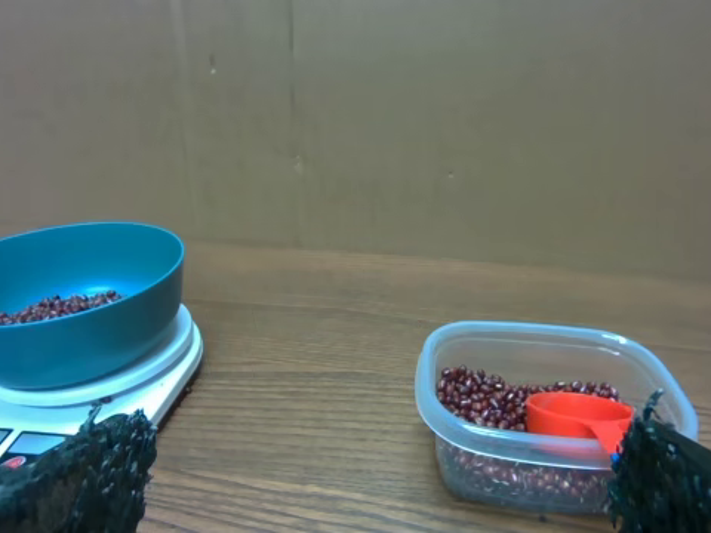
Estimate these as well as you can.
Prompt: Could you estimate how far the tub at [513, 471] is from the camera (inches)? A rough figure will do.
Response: 10 in.

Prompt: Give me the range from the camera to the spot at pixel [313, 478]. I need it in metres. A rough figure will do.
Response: 0.31 m.

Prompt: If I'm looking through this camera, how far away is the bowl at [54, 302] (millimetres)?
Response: 410 mm.

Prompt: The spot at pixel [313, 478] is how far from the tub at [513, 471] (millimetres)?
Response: 129 mm.

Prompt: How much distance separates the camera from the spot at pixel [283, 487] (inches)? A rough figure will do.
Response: 12 in.

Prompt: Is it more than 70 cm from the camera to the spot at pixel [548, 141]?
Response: No.

